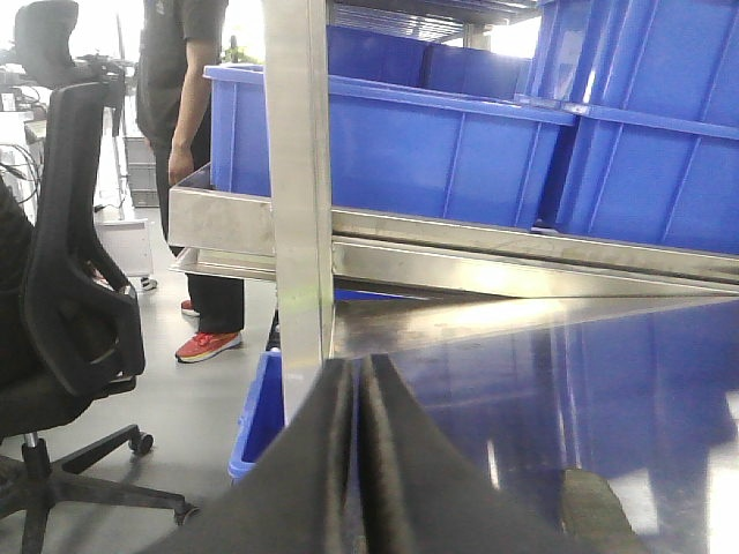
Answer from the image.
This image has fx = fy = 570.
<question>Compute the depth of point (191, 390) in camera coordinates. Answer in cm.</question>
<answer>192.4 centimetres</answer>
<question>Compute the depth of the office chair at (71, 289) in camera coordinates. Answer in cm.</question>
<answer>107.4 centimetres</answer>
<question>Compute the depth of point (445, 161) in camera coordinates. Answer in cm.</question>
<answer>75.0 centimetres</answer>
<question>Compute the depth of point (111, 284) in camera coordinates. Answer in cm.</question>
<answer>117.7 centimetres</answer>
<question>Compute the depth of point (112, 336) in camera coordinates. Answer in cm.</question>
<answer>112.3 centimetres</answer>
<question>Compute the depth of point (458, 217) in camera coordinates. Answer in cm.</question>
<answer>77.7 centimetres</answer>
